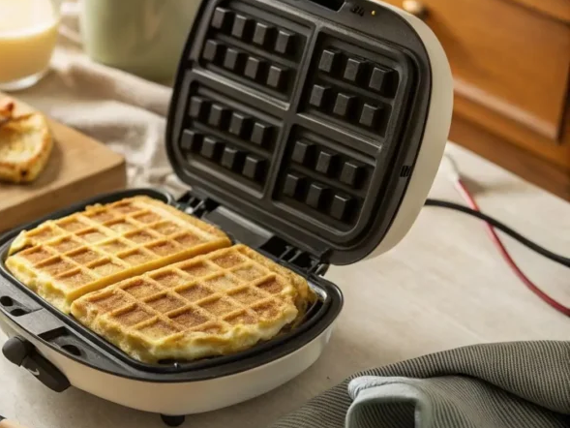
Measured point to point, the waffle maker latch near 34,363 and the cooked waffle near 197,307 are 9.1 centimeters apart.
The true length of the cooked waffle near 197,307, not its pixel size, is 12.3 centimeters.
